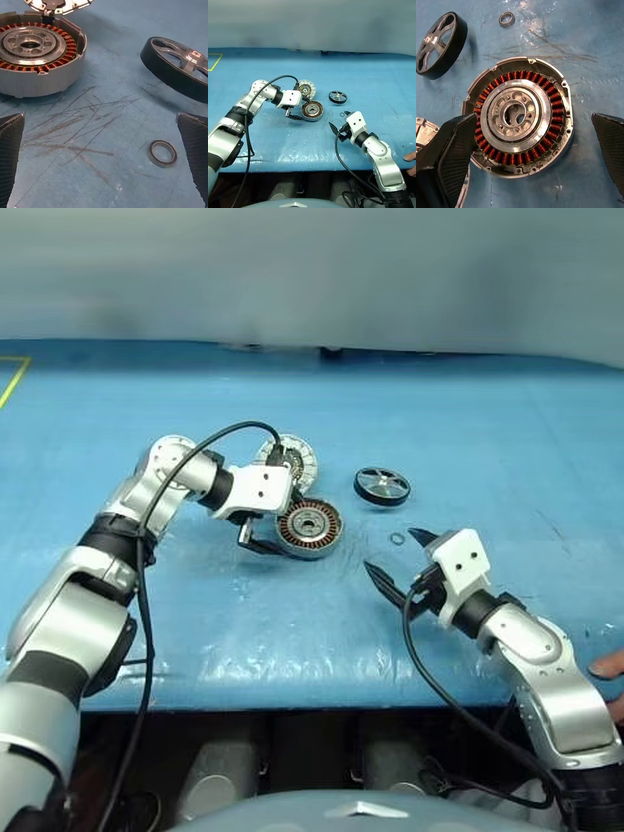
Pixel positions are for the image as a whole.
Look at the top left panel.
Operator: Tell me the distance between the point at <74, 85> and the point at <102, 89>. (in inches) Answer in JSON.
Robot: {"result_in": 1.0}
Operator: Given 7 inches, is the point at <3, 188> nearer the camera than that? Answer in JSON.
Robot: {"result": true}
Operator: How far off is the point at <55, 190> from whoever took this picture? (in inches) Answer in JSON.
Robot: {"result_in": 5.3}
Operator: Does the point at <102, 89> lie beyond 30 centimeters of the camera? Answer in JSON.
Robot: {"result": false}
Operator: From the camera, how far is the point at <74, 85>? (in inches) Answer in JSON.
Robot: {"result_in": 7.8}
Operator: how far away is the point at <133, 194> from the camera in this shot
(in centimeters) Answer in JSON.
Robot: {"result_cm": 14.5}
